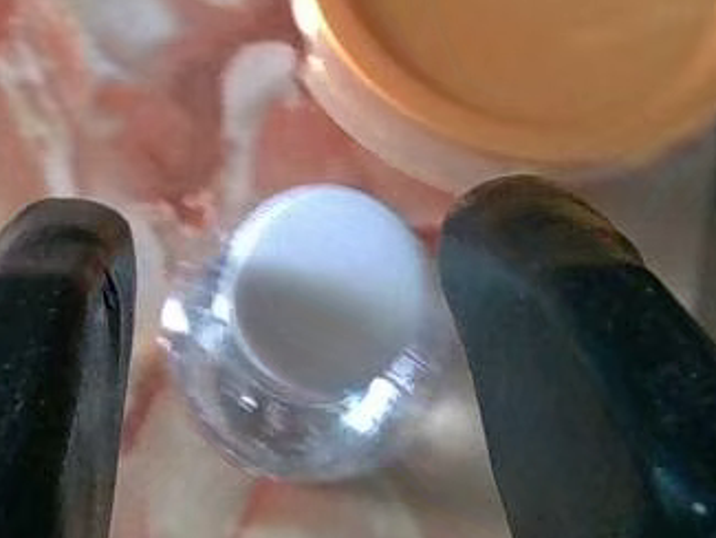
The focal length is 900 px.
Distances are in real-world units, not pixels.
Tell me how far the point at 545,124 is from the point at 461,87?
0.022 meters

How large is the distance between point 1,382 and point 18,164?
21.3 centimetres

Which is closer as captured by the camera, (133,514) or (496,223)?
(496,223)

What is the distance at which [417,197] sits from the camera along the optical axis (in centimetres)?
27.2

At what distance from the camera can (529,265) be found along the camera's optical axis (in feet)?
0.277

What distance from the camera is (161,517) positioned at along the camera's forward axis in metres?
0.244

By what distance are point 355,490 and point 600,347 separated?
7.41 inches

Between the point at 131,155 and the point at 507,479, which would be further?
the point at 131,155

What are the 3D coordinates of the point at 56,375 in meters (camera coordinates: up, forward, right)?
(-0.008, 0.064, -0.022)

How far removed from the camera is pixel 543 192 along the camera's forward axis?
101mm

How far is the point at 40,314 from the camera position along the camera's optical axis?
0.226 feet

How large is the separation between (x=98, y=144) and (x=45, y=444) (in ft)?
0.707

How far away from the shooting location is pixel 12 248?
8.3 centimetres

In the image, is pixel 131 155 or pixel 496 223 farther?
pixel 131 155

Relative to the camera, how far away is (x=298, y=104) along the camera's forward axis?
10.72 inches

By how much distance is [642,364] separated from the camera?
7.0 centimetres

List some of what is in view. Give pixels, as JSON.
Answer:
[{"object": "white cap", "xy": [327, 285]}]

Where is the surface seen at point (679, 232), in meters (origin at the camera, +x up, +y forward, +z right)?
(0.012, 0.282, 0.094)
